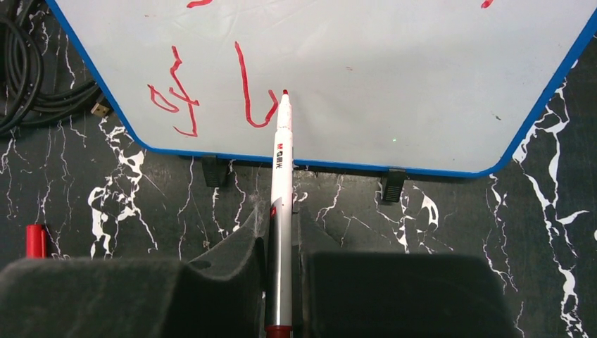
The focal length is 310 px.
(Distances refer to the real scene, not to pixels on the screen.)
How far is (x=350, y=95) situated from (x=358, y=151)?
0.048m

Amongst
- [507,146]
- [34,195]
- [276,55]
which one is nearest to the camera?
[276,55]

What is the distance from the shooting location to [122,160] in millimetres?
299

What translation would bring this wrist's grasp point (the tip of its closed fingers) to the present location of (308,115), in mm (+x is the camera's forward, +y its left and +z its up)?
(63, -14, 57)

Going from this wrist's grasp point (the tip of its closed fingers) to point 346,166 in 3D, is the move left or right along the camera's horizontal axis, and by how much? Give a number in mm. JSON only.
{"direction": "right", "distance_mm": 45}

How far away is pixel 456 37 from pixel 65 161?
359mm

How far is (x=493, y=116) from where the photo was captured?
190 mm

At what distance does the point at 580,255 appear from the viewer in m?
0.237

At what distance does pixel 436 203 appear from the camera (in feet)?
0.839

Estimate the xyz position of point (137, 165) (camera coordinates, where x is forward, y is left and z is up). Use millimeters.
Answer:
(296, 158, 6)

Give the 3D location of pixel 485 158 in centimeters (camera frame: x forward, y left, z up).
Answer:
(21.4, -13.2, 1.0)

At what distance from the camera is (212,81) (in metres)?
0.204

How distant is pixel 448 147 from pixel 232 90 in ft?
0.506

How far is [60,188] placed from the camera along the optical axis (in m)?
0.305

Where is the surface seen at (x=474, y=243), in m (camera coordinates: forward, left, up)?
(0.248, -0.144, -0.059)

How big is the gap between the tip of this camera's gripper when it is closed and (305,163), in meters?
0.101

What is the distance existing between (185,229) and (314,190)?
125 mm

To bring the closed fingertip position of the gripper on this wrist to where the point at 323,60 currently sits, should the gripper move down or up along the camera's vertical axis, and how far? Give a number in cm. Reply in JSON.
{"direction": "up", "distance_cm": 8.4}

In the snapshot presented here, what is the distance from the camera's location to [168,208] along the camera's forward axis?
0.287 m

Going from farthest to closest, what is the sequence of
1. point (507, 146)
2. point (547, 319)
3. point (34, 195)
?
point (34, 195) → point (547, 319) → point (507, 146)

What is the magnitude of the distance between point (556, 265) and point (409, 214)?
118 millimetres

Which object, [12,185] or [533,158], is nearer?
[533,158]

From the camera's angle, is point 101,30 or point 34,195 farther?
point 34,195

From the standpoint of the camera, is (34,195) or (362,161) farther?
(34,195)

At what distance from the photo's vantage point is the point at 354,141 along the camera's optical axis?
0.728 ft

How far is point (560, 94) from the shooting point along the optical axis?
0.252 meters

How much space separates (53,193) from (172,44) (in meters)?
0.229
